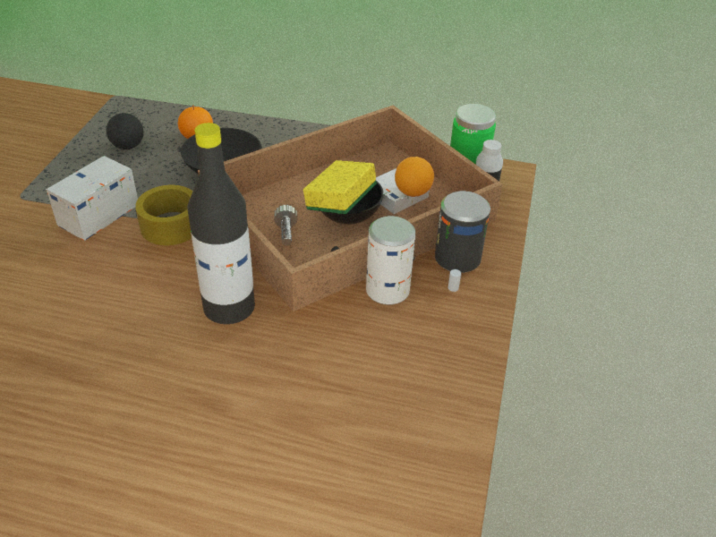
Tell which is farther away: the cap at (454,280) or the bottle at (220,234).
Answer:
the cap
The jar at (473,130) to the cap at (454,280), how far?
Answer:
0.32m
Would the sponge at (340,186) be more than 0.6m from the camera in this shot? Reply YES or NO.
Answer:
YES
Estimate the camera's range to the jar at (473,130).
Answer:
1.31m
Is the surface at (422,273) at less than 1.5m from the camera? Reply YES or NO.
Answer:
YES
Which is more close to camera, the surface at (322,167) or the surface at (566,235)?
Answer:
the surface at (322,167)
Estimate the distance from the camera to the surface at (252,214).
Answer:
1.27m
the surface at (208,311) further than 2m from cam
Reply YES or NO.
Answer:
NO
